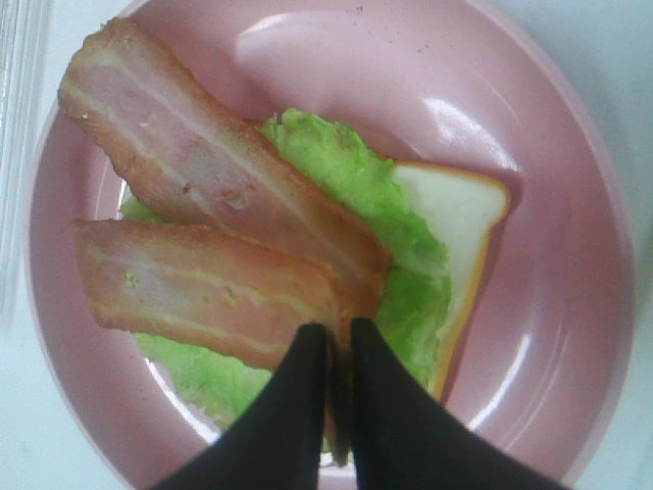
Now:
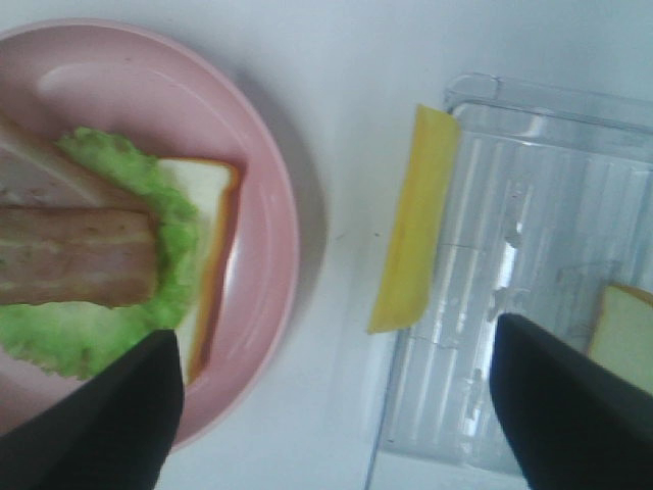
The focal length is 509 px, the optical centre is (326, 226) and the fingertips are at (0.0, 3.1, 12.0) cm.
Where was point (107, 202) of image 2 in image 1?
[320, 222]
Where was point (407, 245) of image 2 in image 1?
out of view
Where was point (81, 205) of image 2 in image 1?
[284, 222]
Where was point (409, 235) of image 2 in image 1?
out of view
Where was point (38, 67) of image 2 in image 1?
[238, 18]
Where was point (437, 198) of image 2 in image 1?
out of view
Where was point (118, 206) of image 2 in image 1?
[336, 234]
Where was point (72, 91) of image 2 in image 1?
[282, 56]
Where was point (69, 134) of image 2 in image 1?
[276, 118]
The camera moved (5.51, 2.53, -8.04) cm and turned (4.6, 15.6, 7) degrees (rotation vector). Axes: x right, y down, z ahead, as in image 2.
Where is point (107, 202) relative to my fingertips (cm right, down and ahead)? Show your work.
Match in image 1: (320, 222)
Lens distortion: small
Corrected for the turn = (320, 222) rotated by (-4.6, -15.6, -7) degrees = (180, 273)
Parallax in x = 180 - 107 = 73 px
Pixels from centre = 180 - 326 = -146 px
Depth = (focal length · move right - pixels from centre · move ahead) / parallax = (509 · 5.51 - (-146) · (-8.04)) / 73 = (2804.59 - 1173.84) / 73 = 1630.75 / 73 = 22.3 cm
Right of the camera = (x - centre x) · depth / focal length = (107 - 326) · 22.3 / 509 = -9.6 cm
Down from the camera = (y - centre y) · depth / focal length = (202 - 226) · 22.3 / 509 = -1.1 cm
Offset = (right, down, depth) - fingertips = (-9.6, -1.1, 22.3) - (0.0, 3.1, 12.0) = (-9.6, -4.2, 10.3) cm
Would the fingertips close on that exact spot? no
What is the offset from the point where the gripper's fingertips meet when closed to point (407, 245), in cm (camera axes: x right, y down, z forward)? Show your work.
Match in image 1: out of view, so can't triangulate
Depth ≈ 19.0 cm
Right of the camera = (x - centre x) · depth / focal length = (407 - 326) · 19.0 / 509 = 3.0 cm
Down from the camera = (y - centre y) · depth / focal length = (245 - 226) · 19.0 / 509 = 0.7 cm
Offset = (right, down, depth) - fingertips = (3.0, 0.7, 19.0) - (0.0, 3.1, 12.0) = (3.0, -2.4, 7.0) cm
Would the fingertips close on that exact spot? no
